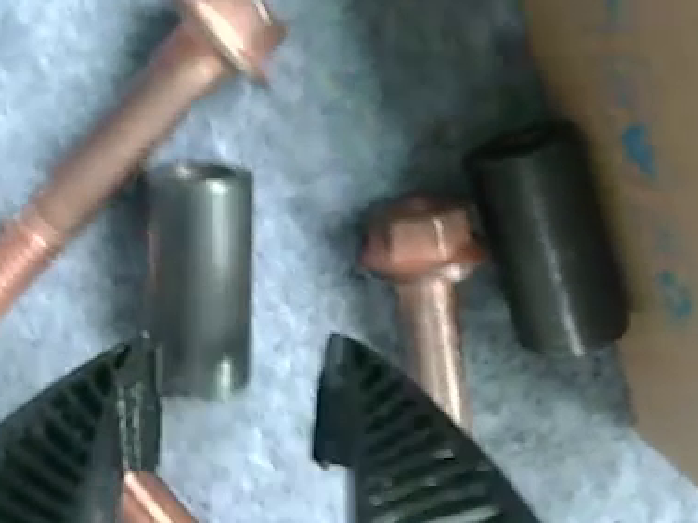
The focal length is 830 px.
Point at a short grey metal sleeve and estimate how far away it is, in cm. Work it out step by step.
Location: (197, 279)
Edge pixels: (197, 162), (197, 397)
Size in the image = 397 - 162 = 235 px
Actual size ≈ 3.6 cm
Distance = focal length · actual size / size in the image = 830 · 3.6 / 235 = 12.7 cm
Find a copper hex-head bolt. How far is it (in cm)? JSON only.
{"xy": [104, 158], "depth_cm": 12.6}
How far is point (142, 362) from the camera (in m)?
0.11
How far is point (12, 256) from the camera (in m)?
0.13
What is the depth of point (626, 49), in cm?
10.9
